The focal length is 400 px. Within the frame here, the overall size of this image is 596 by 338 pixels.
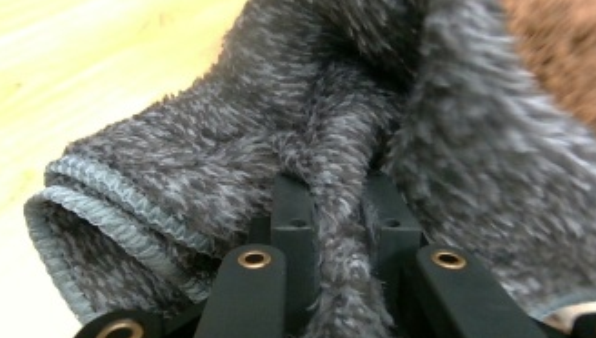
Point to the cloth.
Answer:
(268, 148)

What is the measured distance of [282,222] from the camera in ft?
0.271

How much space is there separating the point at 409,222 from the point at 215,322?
0.045 meters

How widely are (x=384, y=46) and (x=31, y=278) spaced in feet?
0.640

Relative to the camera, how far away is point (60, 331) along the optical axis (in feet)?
0.592

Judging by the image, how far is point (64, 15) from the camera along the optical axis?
0.873 ft

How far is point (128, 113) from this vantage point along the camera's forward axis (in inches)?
9.39

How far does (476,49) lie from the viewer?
0.083 m

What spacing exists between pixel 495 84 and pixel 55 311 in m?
0.206

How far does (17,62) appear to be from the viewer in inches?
9.58

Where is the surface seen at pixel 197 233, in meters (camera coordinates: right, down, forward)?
(-0.028, 0.018, 0.107)

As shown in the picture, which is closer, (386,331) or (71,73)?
(386,331)

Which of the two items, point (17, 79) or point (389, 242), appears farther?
point (17, 79)

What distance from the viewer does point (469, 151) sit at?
90 millimetres

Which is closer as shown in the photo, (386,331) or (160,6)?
(386,331)

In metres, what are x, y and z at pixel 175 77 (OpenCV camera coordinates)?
(-0.080, -0.060, 0.255)

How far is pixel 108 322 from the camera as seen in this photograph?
0.061 meters

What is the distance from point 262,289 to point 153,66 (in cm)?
22.9
